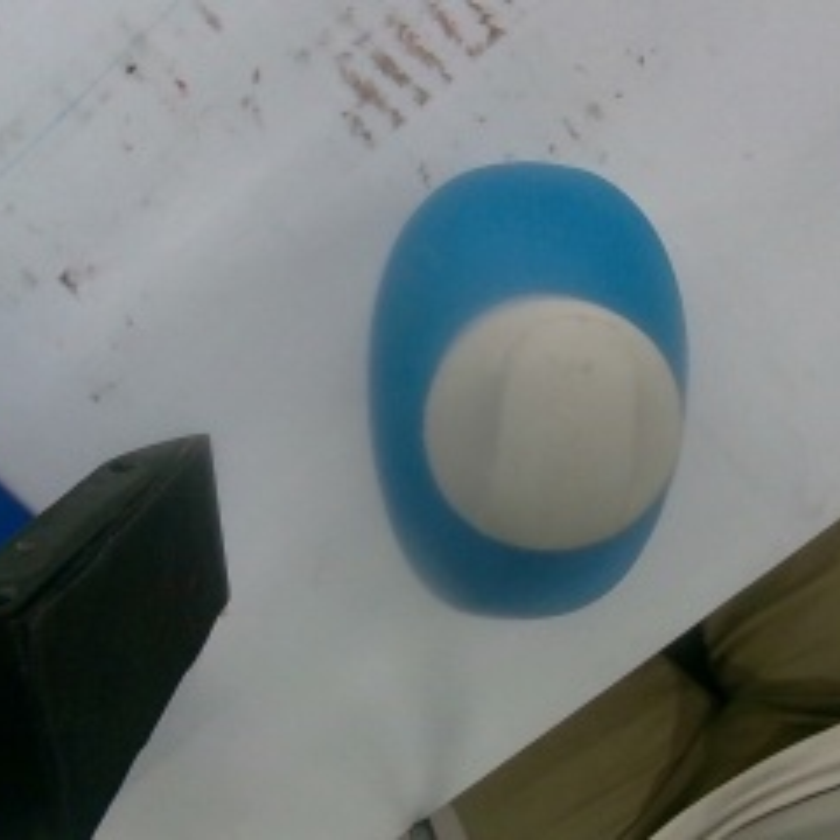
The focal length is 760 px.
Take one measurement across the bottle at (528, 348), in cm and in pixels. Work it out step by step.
Actual size ≈ 7.3 cm
Endpoints: (528, 166), (528, 614)
Size in the image = 614 − 166 = 448 px
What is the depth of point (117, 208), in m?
0.271
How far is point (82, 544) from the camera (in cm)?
7.2
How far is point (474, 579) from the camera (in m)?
0.122
